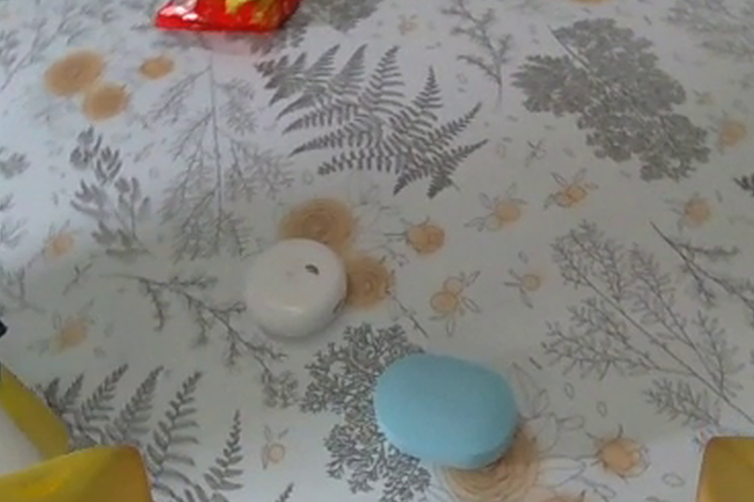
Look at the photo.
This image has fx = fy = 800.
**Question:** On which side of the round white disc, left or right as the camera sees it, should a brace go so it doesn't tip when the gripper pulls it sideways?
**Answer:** right

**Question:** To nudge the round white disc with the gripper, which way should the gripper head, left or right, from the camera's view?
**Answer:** left

